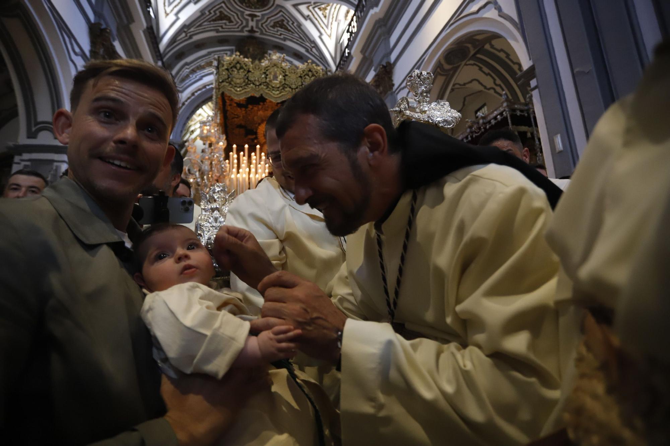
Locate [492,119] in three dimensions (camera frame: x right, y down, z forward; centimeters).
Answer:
(281, -185, 700)

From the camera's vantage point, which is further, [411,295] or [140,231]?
[140,231]

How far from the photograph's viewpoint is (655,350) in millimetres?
358

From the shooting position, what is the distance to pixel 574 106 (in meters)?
3.91

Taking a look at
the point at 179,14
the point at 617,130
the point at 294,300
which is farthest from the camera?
the point at 179,14

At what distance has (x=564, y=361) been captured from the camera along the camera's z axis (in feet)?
2.76

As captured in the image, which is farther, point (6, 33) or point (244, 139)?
point (244, 139)

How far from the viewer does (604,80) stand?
3.46 m

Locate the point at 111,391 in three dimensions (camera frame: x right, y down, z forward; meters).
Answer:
(-0.47, 0.35, 0.82)

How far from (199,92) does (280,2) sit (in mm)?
5380

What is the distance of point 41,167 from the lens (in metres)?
5.95

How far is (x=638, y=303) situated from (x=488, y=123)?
7600 millimetres

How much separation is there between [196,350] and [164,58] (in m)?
14.4

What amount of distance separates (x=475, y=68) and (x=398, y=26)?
1877 millimetres

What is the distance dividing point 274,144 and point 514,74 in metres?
7.73

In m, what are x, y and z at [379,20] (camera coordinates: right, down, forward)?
(0.96, -4.36, 8.43)

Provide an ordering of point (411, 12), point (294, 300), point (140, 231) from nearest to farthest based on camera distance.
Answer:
point (294, 300)
point (140, 231)
point (411, 12)

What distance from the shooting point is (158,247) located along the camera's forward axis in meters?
1.32

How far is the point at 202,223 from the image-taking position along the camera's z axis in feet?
8.29

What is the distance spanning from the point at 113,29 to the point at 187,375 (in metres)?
8.60

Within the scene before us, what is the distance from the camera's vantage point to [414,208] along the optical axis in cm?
131

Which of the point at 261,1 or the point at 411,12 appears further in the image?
the point at 261,1

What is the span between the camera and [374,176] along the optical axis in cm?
134
